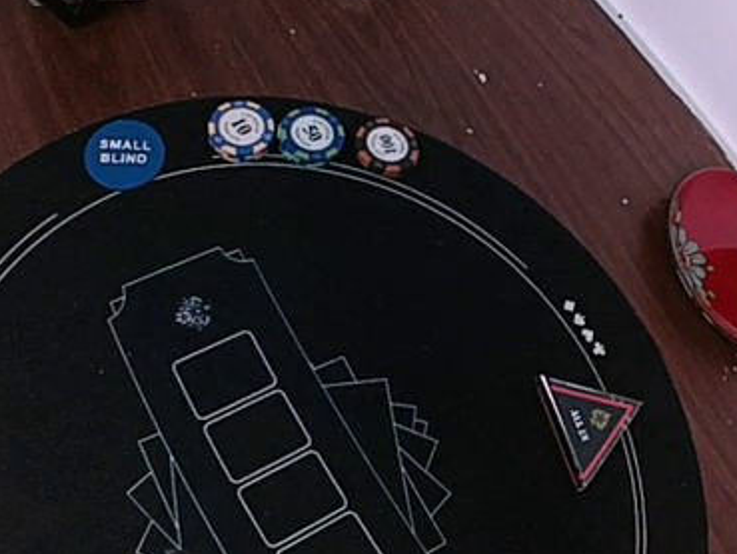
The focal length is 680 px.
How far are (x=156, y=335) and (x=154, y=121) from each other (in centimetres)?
13.6

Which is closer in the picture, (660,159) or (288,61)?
(288,61)

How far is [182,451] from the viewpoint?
0.32 metres

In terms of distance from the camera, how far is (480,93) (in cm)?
47.0

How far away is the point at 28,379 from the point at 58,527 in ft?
0.24

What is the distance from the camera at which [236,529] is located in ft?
1.01

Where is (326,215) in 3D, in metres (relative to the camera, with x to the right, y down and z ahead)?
(-0.025, -0.036, 0.394)

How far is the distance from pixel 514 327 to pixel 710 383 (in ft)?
0.48

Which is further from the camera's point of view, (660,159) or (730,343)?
(660,159)

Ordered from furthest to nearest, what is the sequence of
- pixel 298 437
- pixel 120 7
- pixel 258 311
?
pixel 120 7, pixel 258 311, pixel 298 437

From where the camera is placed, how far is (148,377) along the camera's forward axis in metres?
0.33

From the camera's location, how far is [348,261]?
384mm

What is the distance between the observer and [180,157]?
38.9 cm

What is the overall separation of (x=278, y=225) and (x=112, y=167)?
0.10 metres

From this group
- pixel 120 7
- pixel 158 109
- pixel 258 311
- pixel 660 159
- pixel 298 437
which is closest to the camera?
pixel 298 437

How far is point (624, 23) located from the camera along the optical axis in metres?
0.57

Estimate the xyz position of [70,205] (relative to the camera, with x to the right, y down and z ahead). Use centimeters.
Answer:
(-17.0, -3.8, 36.0)

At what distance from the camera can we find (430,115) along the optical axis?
45.0 centimetres

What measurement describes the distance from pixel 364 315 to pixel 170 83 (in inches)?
7.69

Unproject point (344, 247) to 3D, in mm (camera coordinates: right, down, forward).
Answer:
(-14, -17, 388)

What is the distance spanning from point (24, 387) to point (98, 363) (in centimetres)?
4.1

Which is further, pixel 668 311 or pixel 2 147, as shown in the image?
pixel 668 311

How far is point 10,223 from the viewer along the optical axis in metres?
0.35
